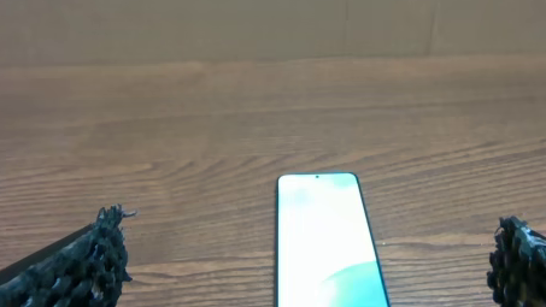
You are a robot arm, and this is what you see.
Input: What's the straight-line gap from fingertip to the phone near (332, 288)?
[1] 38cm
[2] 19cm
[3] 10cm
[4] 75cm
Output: [2]
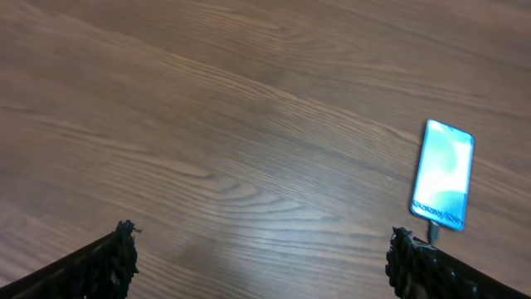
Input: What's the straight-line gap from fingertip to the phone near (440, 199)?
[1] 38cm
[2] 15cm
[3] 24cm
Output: [1]
